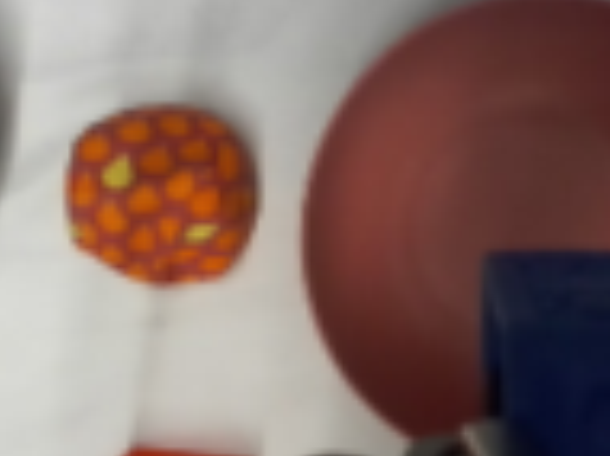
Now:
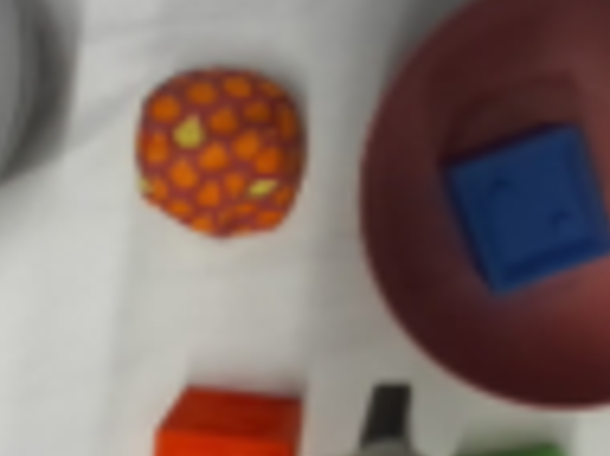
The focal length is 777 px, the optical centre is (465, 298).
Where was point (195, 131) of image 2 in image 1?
[125, 171]
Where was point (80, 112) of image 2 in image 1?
[21, 155]
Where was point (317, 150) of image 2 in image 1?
[272, 193]
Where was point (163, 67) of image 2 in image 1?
[106, 106]
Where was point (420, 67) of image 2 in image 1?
[370, 100]
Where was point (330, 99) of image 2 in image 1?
[285, 138]
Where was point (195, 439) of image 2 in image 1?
out of view
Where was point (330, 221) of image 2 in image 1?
[286, 268]
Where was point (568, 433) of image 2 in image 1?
out of view
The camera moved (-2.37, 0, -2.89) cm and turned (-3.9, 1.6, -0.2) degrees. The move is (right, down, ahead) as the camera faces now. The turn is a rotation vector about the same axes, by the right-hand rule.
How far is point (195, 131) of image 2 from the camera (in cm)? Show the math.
Same point in image 1: (125, 171)
Lens distortion: small
With the camera's turn undone = (125, 171) rotated by (3.9, -1.6, 0.2) degrees = (94, 113)
Disparity in x = 94 − 195 = -101 px
Pixels from centre = 94 − 465 = -371 px
Depth = (focal length × move right − pixels from centre × move ahead) ÷ disparity = (777 × (-2.37) − (-371) × (-2.89)) ÷ (-101) = (-1841.49 − 1072.19) ÷ (-101) = -2913.68 ÷ (-101) = 28.8 cm
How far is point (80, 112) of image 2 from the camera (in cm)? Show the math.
Same point in image 1: (21, 155)
Lens distortion: small
With the camera's turn undone = (21, 155) rotated by (3.9, -1.6, 0.2) degrees = (-15, 95)
Disparity in x = -15 − 80 = -95 px
Pixels from centre = -15 − 465 = -480 px
Depth = (focal length × move right − pixels from centre × move ahead) ÷ disparity = (777 × (-2.37) − (-480) × (-2.89)) ÷ (-95) = (-1841.49 − 1387.2) ÷ (-95) = -3228.69 ÷ (-95) = 34.0 cm
